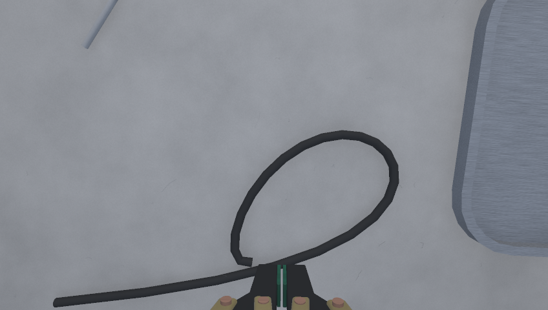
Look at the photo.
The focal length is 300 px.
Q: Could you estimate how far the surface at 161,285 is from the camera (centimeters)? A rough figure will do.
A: 23 cm
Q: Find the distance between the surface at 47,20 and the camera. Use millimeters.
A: 205 mm
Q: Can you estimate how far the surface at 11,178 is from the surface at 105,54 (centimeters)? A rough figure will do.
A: 11 cm
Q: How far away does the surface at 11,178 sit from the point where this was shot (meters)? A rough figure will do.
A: 0.22 m
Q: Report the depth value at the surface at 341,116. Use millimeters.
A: 220 mm
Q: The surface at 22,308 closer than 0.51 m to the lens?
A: Yes
